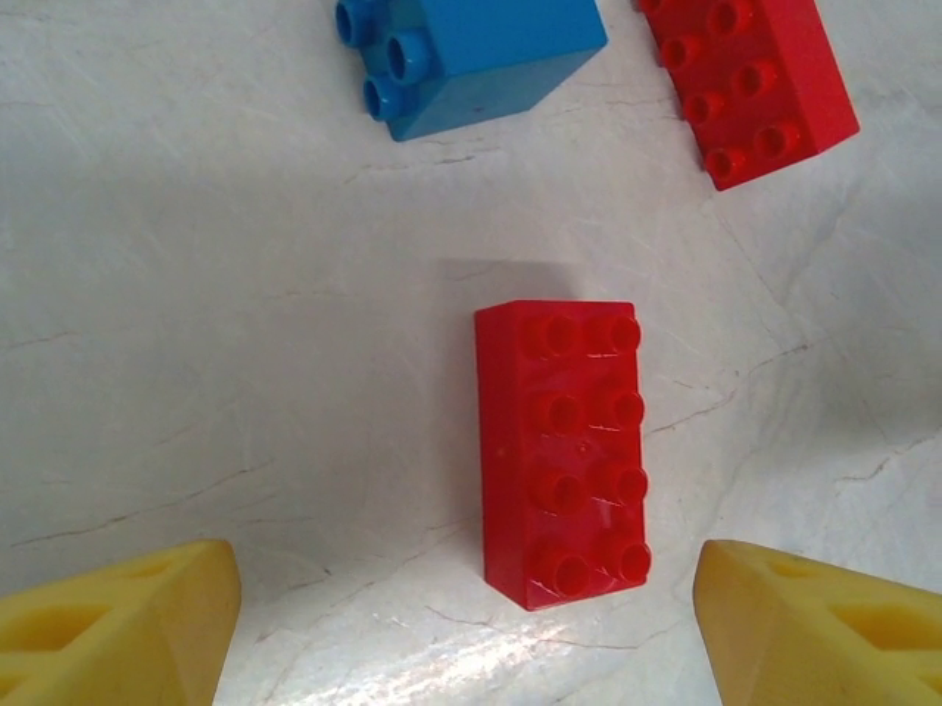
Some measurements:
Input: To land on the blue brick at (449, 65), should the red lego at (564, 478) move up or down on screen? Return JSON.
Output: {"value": "up"}
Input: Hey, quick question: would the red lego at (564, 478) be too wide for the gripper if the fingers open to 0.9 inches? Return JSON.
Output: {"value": true}
